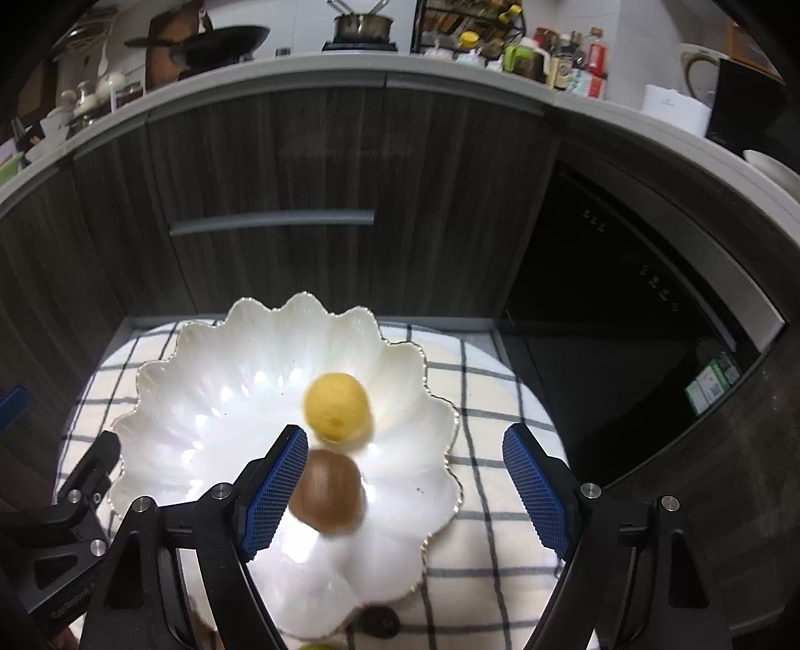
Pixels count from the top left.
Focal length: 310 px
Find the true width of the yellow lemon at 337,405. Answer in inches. 2.0 in.
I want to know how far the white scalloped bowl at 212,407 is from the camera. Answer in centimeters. 25.6 cm.
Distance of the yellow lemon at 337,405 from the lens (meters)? 0.223 m.
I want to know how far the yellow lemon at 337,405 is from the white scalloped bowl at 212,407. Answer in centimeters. 14.3 cm.
